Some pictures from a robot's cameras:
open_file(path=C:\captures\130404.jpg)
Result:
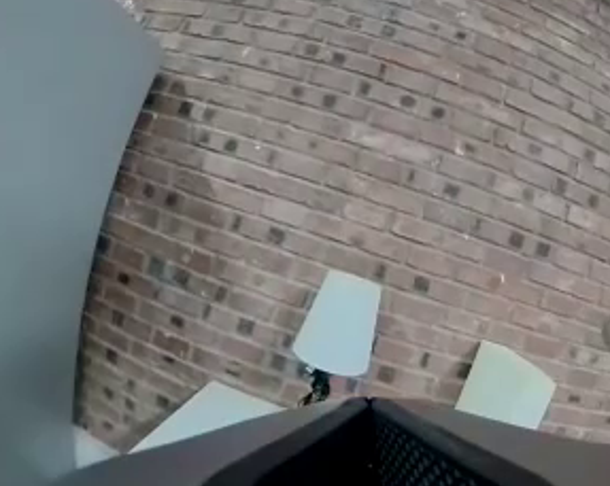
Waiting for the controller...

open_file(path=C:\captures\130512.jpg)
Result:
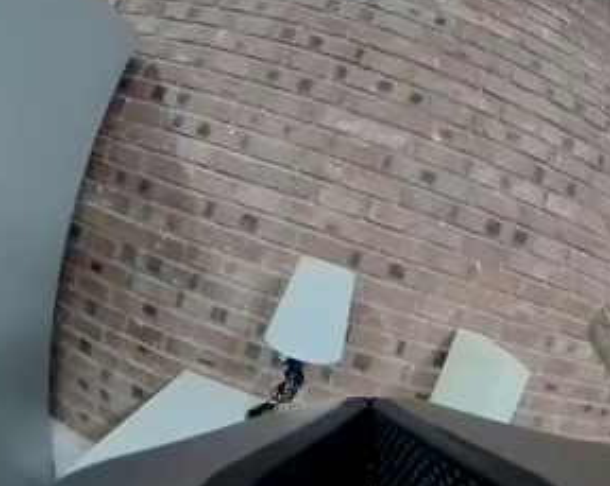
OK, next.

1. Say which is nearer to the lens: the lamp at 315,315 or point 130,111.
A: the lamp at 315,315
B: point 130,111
A
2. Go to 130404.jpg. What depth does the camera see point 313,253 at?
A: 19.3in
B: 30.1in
B
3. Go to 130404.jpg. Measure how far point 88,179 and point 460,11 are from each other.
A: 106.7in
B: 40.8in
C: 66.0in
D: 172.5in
B
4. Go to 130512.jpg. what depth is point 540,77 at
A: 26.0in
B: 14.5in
A
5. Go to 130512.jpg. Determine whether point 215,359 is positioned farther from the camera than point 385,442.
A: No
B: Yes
B
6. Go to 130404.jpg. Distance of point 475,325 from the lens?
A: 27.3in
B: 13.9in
A
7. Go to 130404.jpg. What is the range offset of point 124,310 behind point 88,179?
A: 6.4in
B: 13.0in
A
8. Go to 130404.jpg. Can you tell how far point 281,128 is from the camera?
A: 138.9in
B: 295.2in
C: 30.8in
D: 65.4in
C
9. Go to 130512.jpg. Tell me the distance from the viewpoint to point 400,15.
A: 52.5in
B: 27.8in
B
